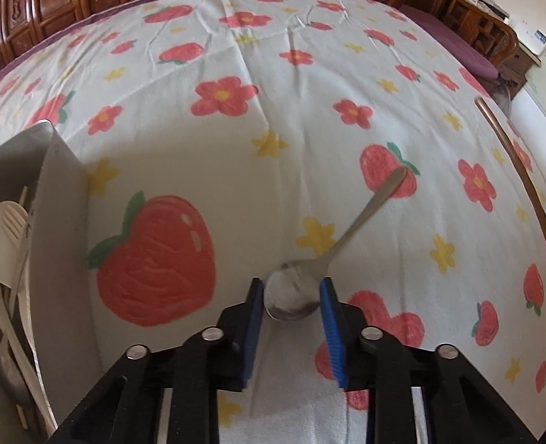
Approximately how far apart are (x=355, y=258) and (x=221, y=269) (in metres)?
0.08

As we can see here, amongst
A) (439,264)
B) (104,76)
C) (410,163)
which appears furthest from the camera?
(104,76)

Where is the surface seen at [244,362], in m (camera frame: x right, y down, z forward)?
(-0.010, 0.044, 0.071)

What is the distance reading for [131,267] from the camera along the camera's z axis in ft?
0.43

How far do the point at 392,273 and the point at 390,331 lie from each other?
0.117 ft

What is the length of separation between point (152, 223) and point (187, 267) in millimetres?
36

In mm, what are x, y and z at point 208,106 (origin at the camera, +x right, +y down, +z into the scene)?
(-53, -92, 184)

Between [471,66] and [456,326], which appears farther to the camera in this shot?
[471,66]

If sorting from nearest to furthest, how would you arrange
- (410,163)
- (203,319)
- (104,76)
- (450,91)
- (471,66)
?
(203,319) < (410,163) < (104,76) < (450,91) < (471,66)

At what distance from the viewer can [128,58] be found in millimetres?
215

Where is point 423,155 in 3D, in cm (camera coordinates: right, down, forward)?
(12.8, -5.8, 18.4)

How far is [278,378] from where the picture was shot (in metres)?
0.11

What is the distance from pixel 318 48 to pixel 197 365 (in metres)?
0.30

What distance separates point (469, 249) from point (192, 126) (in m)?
0.23

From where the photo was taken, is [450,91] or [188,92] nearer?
[188,92]

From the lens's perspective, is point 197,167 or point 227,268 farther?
point 197,167

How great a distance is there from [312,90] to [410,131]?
95 millimetres

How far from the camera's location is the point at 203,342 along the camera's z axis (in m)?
0.07

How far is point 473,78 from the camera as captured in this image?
28.9 centimetres

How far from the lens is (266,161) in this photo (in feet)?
0.54

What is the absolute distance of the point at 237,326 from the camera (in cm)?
8.4

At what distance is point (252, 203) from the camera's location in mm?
153

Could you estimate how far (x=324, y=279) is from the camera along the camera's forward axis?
116 millimetres
